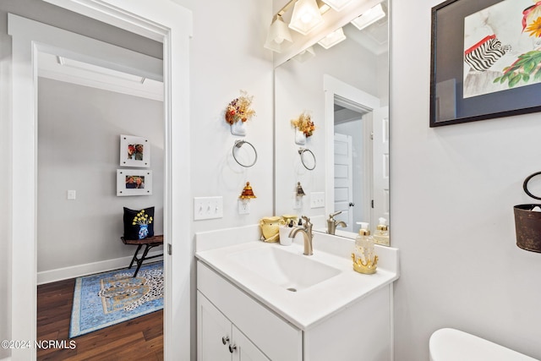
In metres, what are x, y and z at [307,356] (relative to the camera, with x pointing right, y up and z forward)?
(0.10, -0.49, 0.64)

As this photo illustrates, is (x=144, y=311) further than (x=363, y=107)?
Yes

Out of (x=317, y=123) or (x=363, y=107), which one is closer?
(x=363, y=107)

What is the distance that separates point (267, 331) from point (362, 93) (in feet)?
3.68

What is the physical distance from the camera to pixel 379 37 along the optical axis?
1.07 metres

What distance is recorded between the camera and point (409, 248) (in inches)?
38.0

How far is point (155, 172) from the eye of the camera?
11.8 feet

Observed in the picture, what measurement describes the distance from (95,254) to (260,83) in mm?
3247

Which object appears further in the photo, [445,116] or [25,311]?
[25,311]

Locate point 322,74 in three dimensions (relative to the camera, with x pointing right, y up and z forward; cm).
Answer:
(31, 64, 140)

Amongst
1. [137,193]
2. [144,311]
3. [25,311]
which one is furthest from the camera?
[137,193]

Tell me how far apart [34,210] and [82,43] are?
3.43 feet

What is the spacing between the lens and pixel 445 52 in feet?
2.84

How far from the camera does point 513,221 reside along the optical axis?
2.39 feet

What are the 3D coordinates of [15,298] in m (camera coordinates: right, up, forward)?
(-1.46, -0.67, 1.33)

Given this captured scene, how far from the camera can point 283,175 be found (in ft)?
5.24

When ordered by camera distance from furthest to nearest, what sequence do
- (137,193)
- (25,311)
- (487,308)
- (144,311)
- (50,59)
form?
(137,193) → (50,59) → (144,311) → (25,311) → (487,308)

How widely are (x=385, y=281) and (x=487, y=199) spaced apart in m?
0.45

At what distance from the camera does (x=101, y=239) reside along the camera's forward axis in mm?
3186

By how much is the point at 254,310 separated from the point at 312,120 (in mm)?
1125

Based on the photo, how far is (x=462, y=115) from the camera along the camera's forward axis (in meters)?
0.82

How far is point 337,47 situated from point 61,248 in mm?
3796

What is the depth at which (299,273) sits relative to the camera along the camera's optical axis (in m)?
1.21
